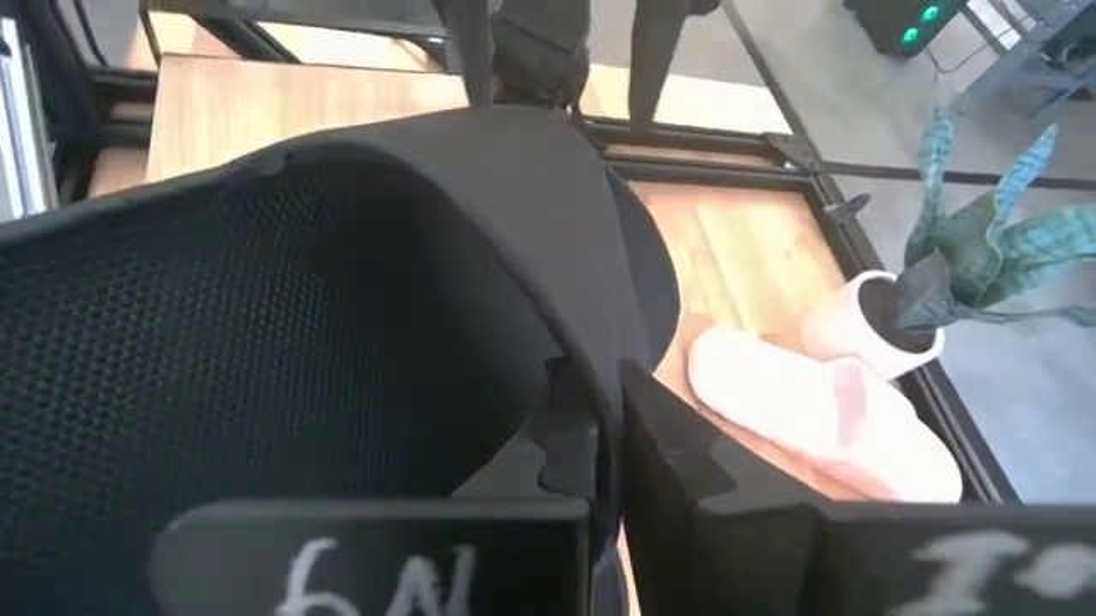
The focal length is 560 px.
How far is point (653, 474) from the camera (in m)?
0.069
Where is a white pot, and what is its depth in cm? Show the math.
Location: (839, 334)
Opposite edges: (833, 292), (901, 374)
Apparent size = √((901 - 833)² + (374 - 292)²) = 107 px
True size ≈ 9.2 cm
Distance = focal length × true size / apparent size = 560 × 9.2 / 107 = 48.1 cm
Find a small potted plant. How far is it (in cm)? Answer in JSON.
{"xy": [980, 259], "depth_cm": 39.2}
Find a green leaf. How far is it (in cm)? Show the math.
Location: (937, 136)
Opposite edges: (920, 259), (942, 110)
Apparent size = √((942 - 920)² + (259 - 110)²) = 151 px
True size ≈ 12.1 cm
Distance = focal length × true size / apparent size = 560 × 12.1 / 151 = 44.9 cm
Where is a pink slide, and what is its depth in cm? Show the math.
Location: (824, 408)
Opposite edges: (699, 339), (960, 479)
Apparent size = √((960 - 699)² + (479 - 339)²) = 296 px
True size ≈ 26.0 cm
Distance = focal length × true size / apparent size = 560 × 26.0 / 296 = 49.2 cm
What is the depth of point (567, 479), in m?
0.064
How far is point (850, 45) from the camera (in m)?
3.070
